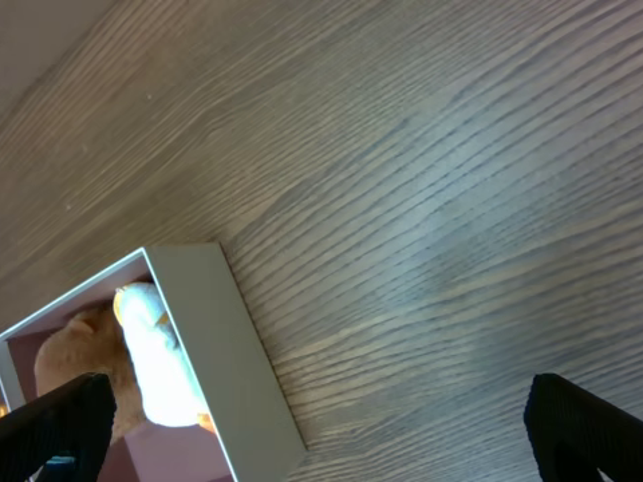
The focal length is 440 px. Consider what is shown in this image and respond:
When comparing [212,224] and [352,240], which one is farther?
[212,224]

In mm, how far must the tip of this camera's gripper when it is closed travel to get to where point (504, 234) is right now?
241

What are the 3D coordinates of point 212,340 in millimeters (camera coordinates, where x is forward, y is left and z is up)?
(310, 78, -72)

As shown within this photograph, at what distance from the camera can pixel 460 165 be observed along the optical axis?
0.306 meters

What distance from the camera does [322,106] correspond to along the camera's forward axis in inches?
13.45

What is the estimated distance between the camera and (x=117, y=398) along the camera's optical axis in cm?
34.5

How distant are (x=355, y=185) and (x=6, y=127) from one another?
0.417m

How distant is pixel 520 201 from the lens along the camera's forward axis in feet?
0.960

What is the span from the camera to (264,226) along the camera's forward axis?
1.190ft

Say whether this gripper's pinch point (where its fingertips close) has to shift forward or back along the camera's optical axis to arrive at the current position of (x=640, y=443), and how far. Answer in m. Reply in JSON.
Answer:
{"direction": "back", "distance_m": 0.032}

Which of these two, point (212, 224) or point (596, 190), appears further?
point (212, 224)

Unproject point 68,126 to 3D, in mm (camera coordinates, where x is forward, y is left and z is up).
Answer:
(442, 262, 119)

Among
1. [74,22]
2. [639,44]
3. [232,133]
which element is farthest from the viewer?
[74,22]

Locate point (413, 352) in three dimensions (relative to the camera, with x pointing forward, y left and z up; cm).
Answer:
(32.1, -6.7, -8.2)

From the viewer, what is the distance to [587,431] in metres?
0.074

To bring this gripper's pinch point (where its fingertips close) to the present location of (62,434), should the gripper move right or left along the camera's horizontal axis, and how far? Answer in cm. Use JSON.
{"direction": "left", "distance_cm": 4.5}

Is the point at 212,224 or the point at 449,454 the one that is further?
the point at 212,224

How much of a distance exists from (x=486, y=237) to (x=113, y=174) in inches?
13.65

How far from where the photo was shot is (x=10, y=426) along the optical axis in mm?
68

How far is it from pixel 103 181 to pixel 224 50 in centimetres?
17.8

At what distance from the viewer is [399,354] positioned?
325 mm

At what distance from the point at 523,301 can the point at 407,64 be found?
18.6 centimetres

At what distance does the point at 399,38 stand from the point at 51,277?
41.8 cm

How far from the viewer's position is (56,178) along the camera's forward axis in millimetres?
451

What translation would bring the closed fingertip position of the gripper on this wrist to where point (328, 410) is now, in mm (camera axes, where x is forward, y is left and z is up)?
(252, -8, -101)

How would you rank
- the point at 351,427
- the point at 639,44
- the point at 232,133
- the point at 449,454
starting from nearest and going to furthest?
the point at 639,44 → the point at 449,454 → the point at 351,427 → the point at 232,133

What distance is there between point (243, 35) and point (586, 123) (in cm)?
27.0
